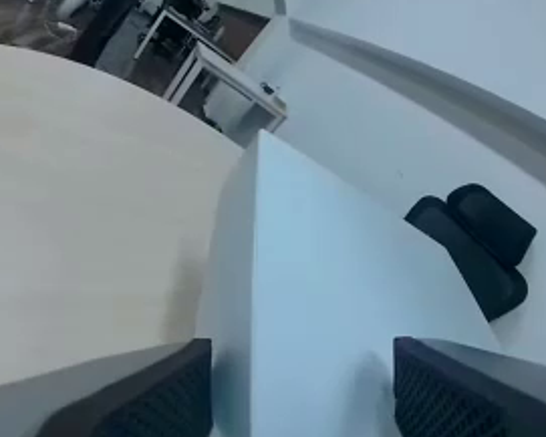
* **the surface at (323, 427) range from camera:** 8.7 centimetres
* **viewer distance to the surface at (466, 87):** 110.3 centimetres
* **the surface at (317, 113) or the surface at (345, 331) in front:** the surface at (345, 331)
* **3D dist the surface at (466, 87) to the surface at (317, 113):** 108.6 centimetres
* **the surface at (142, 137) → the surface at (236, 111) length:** 263.1 centimetres
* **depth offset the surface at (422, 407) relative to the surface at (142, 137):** -41.4 centimetres
